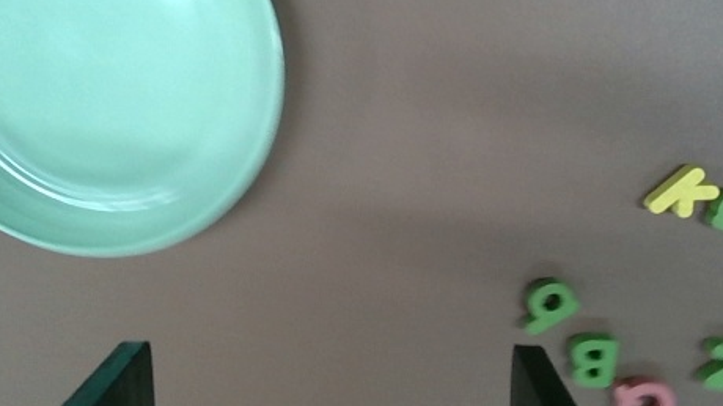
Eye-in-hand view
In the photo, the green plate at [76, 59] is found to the left of the gripper.
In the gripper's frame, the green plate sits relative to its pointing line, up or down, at nine centimetres up.
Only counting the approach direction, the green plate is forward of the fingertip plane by sixteen centimetres.
